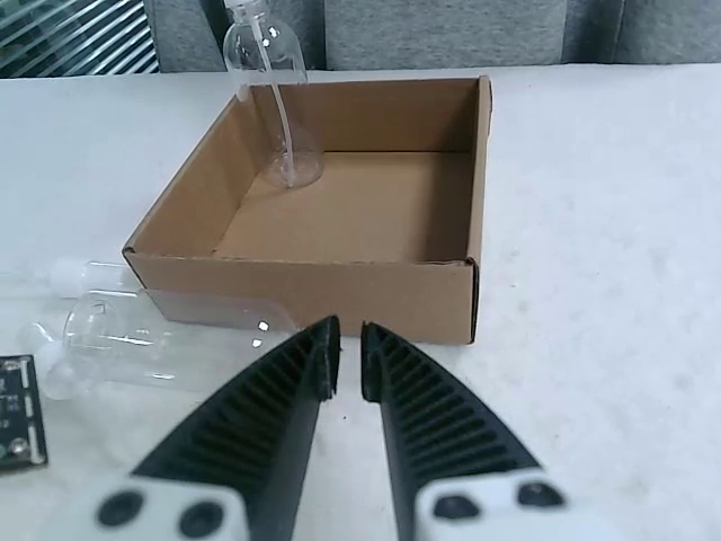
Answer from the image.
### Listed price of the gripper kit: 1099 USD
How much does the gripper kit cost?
The gripper kit is listed at 1099 USD.

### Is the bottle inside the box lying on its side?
No, it's standing upright.

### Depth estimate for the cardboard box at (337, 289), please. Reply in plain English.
Maybe 231 millimetres.

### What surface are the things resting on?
A white tabletop.

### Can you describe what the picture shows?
A two-fingered black gripper points toward an open brown cardboard box with a clear pump bottle standing in it, while another clear bottle lies on the white surface beside it.

